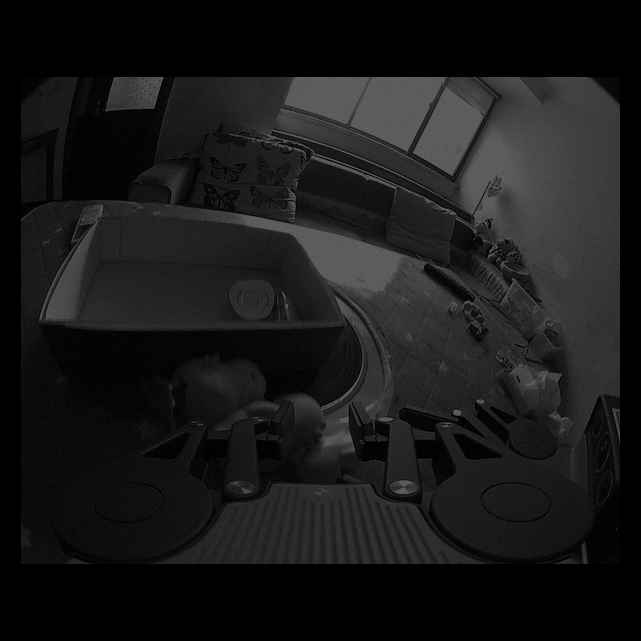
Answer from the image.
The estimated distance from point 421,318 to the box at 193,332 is 0.407m.
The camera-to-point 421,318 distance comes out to 0.490m.
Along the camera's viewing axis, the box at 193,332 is 0.196m out.
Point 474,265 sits 2.118m from the camera.
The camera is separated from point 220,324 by 0.208m.
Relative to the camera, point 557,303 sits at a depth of 1.544m.
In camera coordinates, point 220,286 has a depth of 0.342m.
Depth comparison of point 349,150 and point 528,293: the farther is point 349,150.
